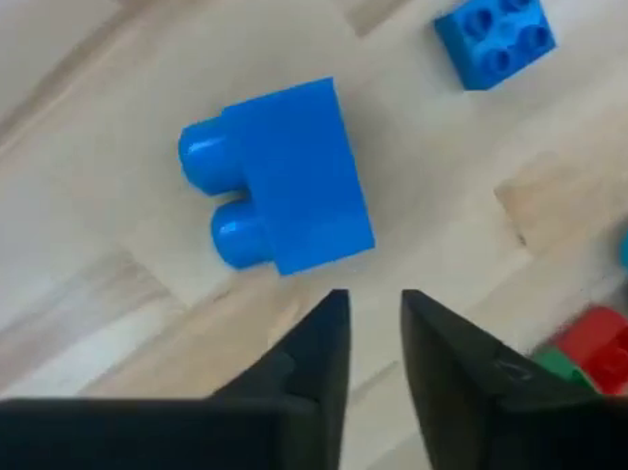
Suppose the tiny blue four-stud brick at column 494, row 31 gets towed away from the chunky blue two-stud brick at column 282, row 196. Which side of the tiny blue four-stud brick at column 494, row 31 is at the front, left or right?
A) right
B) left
A
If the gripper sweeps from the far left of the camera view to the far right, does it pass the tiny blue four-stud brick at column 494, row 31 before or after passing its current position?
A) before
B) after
B
